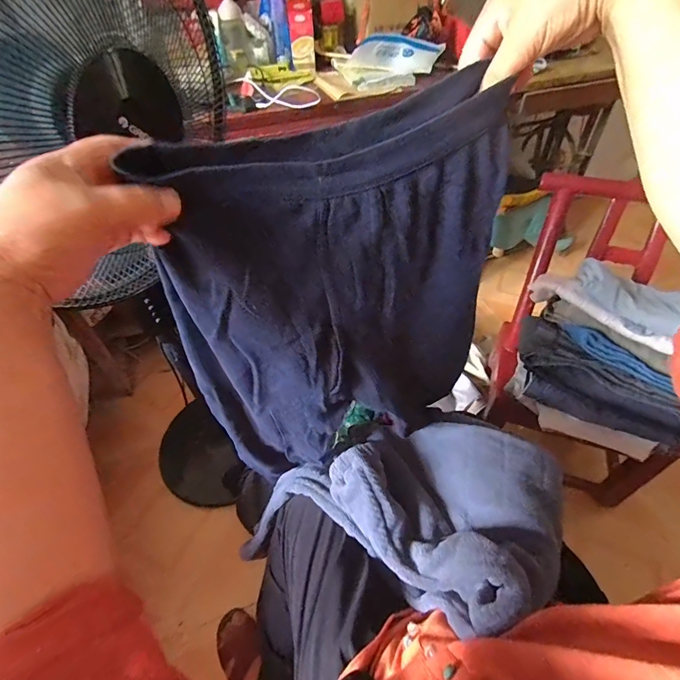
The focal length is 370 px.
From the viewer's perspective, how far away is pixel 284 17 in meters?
0.956

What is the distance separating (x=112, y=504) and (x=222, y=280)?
3.281 ft

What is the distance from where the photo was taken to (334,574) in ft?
1.717

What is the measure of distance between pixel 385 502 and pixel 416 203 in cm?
37.9

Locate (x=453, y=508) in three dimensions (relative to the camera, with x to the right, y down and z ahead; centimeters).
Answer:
(16.2, 24.0, 53.2)

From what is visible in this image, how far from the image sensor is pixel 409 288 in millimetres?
399

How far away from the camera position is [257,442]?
0.556m

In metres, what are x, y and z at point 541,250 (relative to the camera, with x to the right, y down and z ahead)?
(0.448, -0.198, 0.829)

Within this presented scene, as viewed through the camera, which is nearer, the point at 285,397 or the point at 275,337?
the point at 275,337

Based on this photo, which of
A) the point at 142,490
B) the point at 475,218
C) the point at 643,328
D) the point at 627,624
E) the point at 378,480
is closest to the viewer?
the point at 627,624

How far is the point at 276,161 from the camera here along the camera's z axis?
30.1 centimetres

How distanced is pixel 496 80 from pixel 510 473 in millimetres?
471

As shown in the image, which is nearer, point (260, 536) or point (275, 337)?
point (275, 337)

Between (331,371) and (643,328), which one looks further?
(643,328)

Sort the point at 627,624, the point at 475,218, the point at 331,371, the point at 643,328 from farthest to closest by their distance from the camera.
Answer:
the point at 643,328
the point at 331,371
the point at 475,218
the point at 627,624

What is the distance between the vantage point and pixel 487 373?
1.070 meters

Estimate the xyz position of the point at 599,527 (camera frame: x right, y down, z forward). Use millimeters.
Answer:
(652, 472, 939)

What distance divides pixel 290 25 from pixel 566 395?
1096 millimetres

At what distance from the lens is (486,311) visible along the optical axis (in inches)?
57.22

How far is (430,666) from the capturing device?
0.333 metres

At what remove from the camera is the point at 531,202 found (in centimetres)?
135.9

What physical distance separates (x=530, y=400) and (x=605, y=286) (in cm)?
26.0

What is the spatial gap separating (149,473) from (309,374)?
961 millimetres
